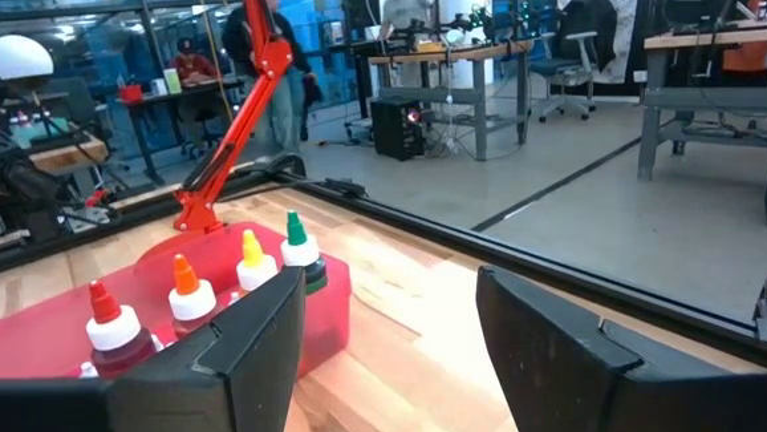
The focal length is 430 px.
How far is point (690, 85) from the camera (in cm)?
244.4
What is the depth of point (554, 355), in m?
0.072
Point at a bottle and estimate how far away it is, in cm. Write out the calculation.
Position in the image: (194, 303)
Endpoints: (170, 300), (210, 283)
Size in the image = √((210 - 170)² + (300 - 283)²) = 43 px
True size ≈ 2.6 cm
Distance from the camera = focal length × true size / size in the image = 430 × 2.6 / 43 = 26.0 cm
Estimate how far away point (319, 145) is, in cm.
439.6
